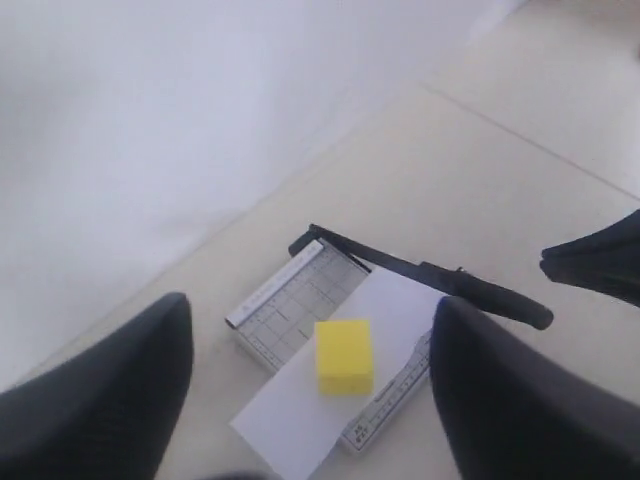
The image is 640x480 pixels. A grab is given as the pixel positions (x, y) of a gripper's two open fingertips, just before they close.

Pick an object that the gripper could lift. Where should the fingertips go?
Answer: [[308, 356], [379, 353]]

